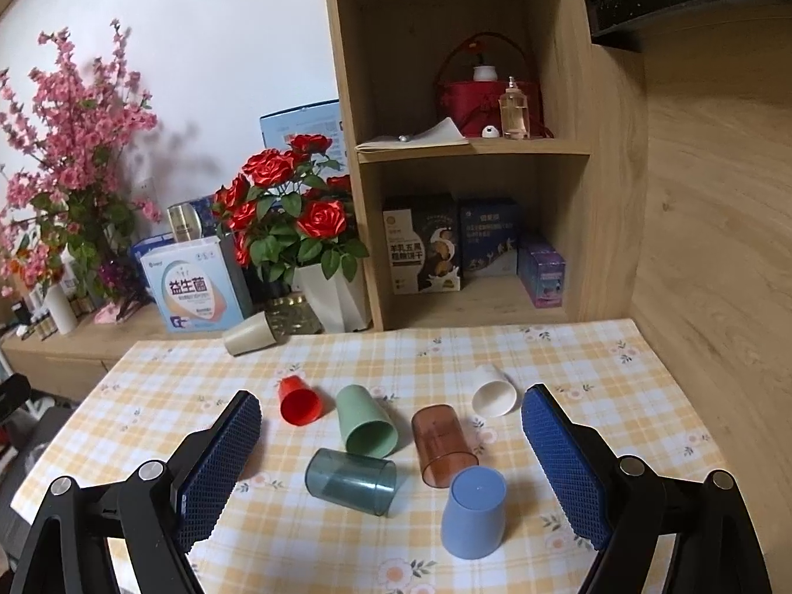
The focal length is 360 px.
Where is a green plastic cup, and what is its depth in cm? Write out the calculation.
Position in the image: (366, 438)
Opposite edges: (339, 426), (389, 416)
Apparent span = sqrt((389 - 339)^2 + (426 - 416)^2) = 51 px
Actual span: about 6.6 cm
Depth = focal length * actual span / apparent span = 360 * 6.6 / 51 = 46.6 cm
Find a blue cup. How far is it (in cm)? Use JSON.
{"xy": [473, 517], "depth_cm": 27.7}
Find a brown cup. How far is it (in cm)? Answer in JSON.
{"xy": [444, 451], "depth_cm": 38.2}
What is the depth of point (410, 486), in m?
0.415
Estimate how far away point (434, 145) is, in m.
0.534
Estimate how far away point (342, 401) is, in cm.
49.9
